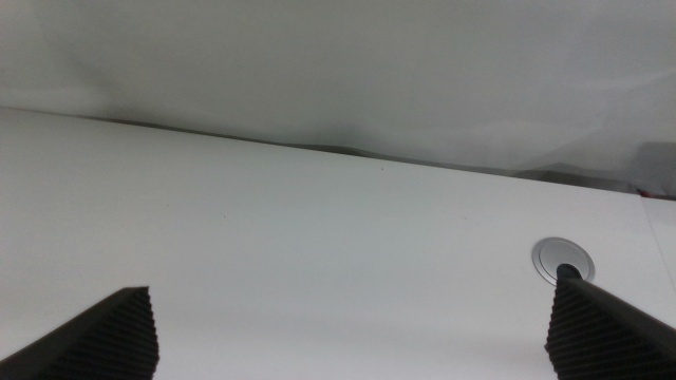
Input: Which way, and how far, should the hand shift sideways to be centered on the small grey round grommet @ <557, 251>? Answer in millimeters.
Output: 192 right
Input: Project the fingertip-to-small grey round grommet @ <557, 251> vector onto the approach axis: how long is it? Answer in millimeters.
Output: 291
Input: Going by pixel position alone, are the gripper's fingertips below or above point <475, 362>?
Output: above
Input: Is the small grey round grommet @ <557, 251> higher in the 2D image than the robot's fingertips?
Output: yes
